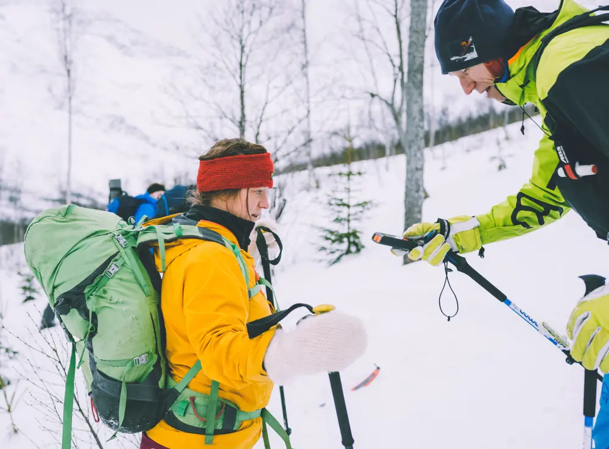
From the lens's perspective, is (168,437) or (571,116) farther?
(168,437)

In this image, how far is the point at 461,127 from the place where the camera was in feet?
113

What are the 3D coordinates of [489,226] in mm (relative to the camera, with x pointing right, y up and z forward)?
(1132, -11, 2270)

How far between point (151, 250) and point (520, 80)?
5.63ft

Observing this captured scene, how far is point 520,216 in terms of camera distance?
214cm

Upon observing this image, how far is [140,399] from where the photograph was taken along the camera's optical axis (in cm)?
136

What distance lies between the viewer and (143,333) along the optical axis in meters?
1.34

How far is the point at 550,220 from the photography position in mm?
2098

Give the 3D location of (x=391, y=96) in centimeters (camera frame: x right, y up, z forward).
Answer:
(307, 452, 1313)

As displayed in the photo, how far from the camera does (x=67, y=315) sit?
1.35 meters

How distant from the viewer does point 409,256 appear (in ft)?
7.32

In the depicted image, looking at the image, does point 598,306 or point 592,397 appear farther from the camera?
point 592,397

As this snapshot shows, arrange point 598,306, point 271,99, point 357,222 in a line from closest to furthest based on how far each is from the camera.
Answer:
point 598,306
point 271,99
point 357,222

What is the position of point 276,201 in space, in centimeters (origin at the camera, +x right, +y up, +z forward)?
(-72, 58, 962)

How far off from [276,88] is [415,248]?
8.45 m

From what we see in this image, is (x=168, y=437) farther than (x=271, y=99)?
No

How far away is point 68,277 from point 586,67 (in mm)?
1748

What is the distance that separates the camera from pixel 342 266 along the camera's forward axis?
8859 mm

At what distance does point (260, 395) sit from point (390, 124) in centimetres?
2811

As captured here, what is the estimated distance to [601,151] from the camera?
4.02 feet

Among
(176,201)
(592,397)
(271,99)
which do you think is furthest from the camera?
(271,99)

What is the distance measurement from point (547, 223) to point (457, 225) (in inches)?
19.1

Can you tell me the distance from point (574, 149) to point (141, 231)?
1.64 meters
